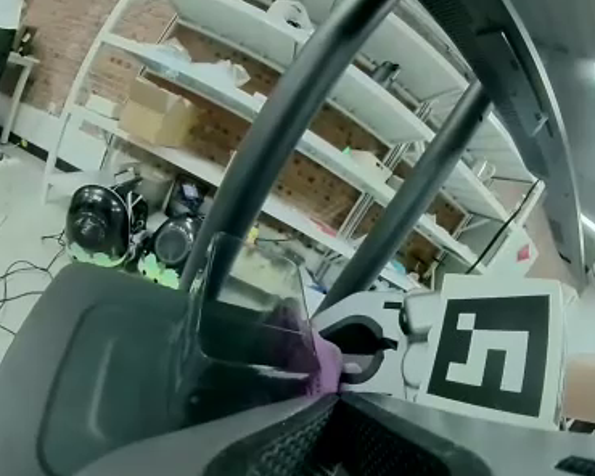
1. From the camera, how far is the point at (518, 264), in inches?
From the lens, the point at (518, 264) is about 63.3 inches away.
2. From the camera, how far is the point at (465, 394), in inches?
From the lens, the point at (465, 394) is about 2.9 inches away.
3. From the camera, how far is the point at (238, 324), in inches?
From the lens, the point at (238, 324) is about 4.9 inches away.
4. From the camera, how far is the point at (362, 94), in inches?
From the lens, the point at (362, 94) is about 51.8 inches away.
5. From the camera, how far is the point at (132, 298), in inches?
From the lens, the point at (132, 298) is about 8.1 inches away.
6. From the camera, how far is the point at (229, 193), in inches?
From the lens, the point at (229, 193) is about 9.6 inches away.
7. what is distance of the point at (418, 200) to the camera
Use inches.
In this image, the depth of the point at (418, 200) is roughly 12.4 inches.
